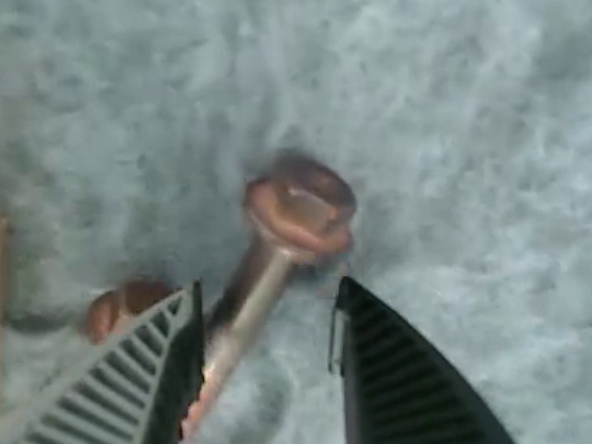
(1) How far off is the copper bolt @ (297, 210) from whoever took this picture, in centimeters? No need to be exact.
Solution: 11 cm
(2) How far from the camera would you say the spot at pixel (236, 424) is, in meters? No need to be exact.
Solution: 0.14 m
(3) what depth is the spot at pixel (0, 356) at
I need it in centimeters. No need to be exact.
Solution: 14 cm
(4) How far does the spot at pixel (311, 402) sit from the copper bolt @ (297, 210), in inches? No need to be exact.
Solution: 2 in
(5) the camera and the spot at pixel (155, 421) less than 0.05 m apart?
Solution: No
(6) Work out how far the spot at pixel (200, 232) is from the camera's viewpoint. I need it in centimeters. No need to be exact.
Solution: 13 cm
